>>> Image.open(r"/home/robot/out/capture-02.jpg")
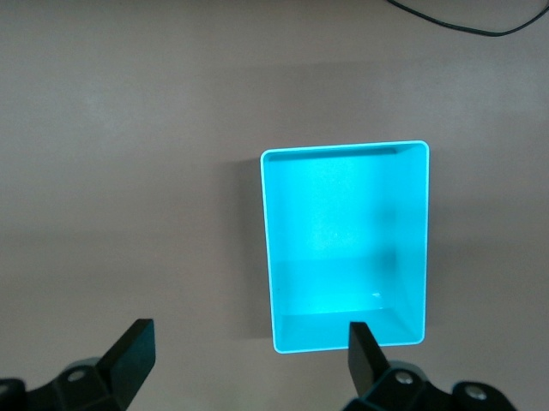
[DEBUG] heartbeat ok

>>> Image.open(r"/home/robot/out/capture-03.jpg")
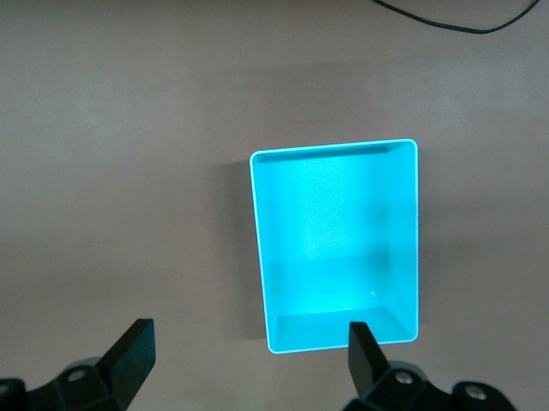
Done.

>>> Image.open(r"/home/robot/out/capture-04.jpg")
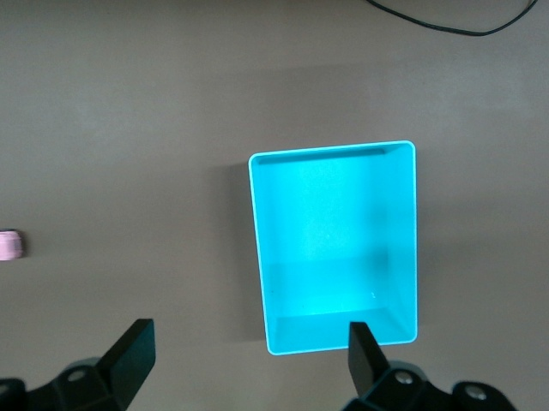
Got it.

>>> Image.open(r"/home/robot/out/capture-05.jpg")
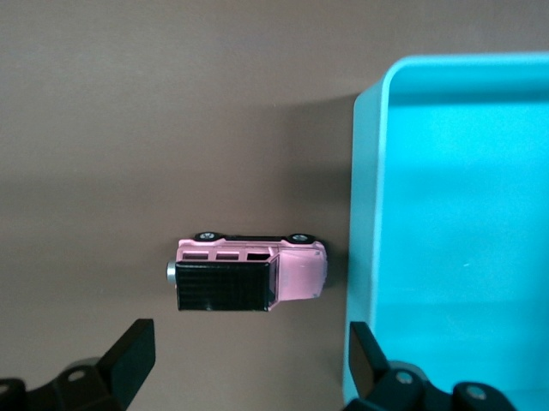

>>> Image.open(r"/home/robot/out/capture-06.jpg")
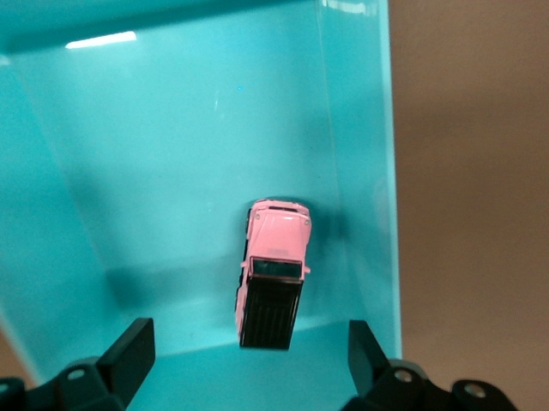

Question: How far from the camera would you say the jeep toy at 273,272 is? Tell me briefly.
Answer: I'd estimate 26.1 centimeters.

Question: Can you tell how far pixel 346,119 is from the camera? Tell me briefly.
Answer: 23.3 centimeters.

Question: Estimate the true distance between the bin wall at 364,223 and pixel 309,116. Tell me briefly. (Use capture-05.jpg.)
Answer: Roughly 10.3 centimeters.

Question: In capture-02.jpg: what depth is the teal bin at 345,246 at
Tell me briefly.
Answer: About 60.2 centimeters from the camera.

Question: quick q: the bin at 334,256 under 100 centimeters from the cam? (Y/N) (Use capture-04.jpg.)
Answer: Y

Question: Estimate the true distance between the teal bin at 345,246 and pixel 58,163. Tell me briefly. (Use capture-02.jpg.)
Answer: I get 52.2 centimeters.

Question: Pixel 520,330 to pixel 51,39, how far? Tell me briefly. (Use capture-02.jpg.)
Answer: roughly 98.8 centimeters

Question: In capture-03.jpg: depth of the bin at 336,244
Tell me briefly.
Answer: About 60.3 centimeters.

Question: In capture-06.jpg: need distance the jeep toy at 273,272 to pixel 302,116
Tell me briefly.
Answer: I get 12.5 centimeters.

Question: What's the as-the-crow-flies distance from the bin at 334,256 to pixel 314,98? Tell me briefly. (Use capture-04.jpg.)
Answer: Roughly 28.1 centimeters.

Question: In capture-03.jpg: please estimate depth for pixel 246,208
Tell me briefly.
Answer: It's 58.9 centimeters away.

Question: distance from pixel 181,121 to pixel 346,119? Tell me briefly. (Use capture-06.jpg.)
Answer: About 12.4 centimeters, straight-line.

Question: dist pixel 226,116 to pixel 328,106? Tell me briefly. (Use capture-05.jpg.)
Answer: Around 8.4 centimeters, point to point.

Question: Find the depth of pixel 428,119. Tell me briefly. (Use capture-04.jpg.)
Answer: Pixel 428,119 sits about 57.2 centimeters away.

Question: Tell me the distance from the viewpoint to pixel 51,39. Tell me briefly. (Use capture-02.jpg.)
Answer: That's 53.3 centimeters.

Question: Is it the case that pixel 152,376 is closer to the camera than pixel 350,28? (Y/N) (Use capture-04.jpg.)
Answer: N

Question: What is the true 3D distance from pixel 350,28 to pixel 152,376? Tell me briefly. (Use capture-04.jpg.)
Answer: That's roughly 73.0 centimeters.

